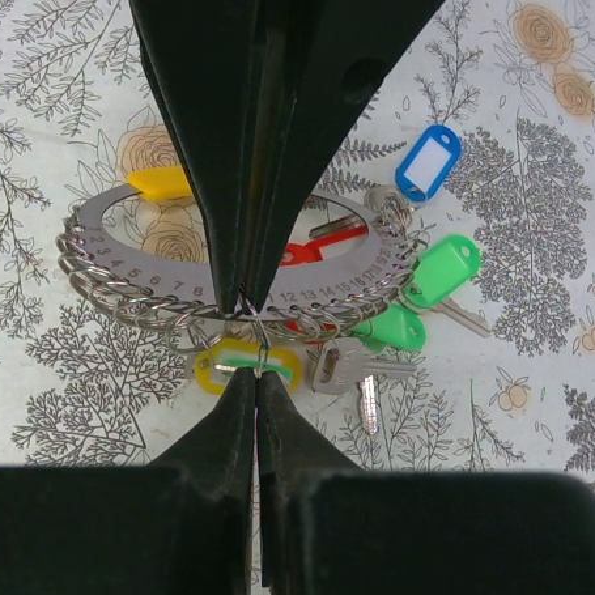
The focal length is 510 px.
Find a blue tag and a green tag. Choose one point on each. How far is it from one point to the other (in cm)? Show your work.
Blue tag: pixel (430, 160), depth: about 24.5 cm
Green tag: pixel (451, 262), depth: about 23.6 cm
Offset across the image: about 5.0 cm
Depth offset = 24.5 - 23.6 = 0.9 cm
Total distance = sqrt(offset across the image^2 + depth offset^2) = sqrt(5.0^2 + 0.9^2) = 5.1 cm
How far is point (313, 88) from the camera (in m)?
0.089
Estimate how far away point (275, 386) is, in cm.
12.9
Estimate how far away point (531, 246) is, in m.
0.258
